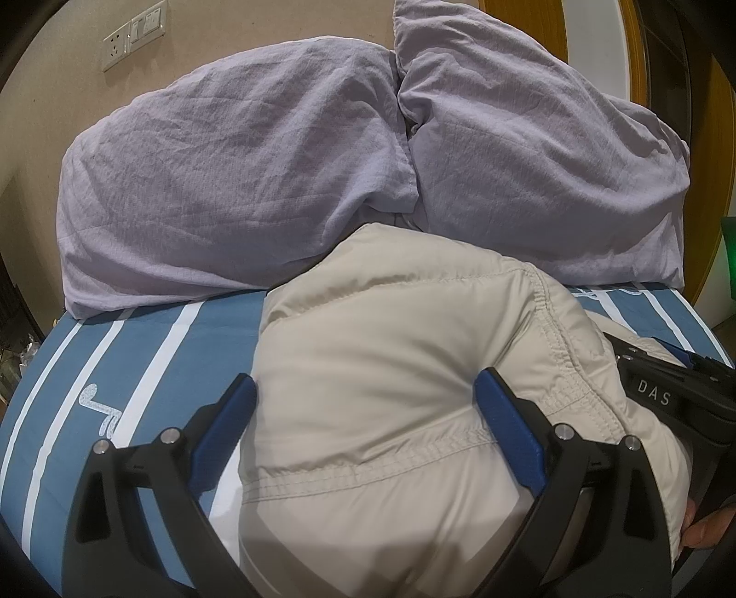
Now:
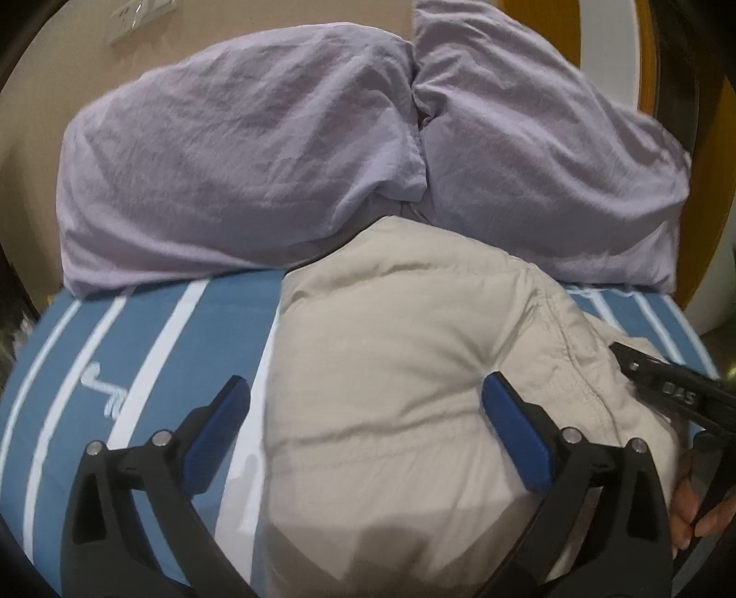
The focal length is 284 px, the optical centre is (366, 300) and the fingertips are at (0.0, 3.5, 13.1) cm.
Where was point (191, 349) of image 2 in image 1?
[183, 370]
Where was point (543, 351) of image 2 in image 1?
[543, 358]
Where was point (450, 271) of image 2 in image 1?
[436, 281]
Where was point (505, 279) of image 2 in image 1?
[498, 283]
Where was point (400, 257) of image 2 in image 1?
[380, 269]
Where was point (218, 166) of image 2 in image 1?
[206, 187]
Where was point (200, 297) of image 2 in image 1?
[194, 319]
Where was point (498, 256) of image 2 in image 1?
[491, 259]
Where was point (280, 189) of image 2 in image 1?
[268, 207]
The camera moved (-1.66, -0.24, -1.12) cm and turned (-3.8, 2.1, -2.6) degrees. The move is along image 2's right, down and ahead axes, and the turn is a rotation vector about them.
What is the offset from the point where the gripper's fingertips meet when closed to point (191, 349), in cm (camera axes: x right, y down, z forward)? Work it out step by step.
Match in image 1: (183, 370)
Lens distortion: too large to triangulate
Depth ~ 23.4 cm
Right of the camera ~ -17.1 cm
Down from the camera ~ 4.8 cm
Offset = (right, down, depth) - fingertips = (-17.1, 4.8, 23.4) - (0.0, 3.5, 13.1) = (-17.1, 1.3, 10.3) cm
Is that point where the fingertips would close? no
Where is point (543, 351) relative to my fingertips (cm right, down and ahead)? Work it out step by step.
Match in image 1: (543, 358)
Lens distortion: too large to triangulate
Depth ~ 11.7 cm
Right of the camera ~ 8.6 cm
Down from the camera ~ 2.5 cm
Offset = (right, down, depth) - fingertips = (8.6, 2.5, 11.7) - (0.0, 3.5, 13.1) = (8.6, -1.0, -1.4) cm
Is that point where the fingertips would close? no
